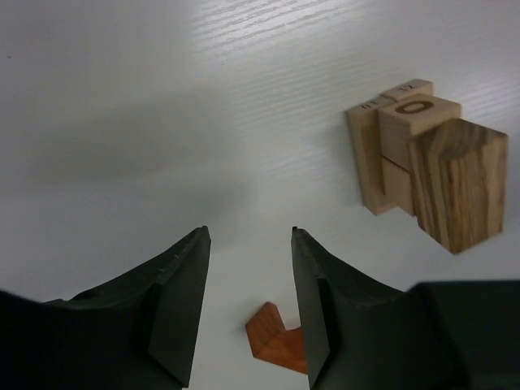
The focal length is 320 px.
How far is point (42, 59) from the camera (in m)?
0.14
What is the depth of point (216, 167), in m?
0.19
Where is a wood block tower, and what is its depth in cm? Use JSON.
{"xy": [431, 162], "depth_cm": 14.9}
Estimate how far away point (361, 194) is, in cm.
22.4
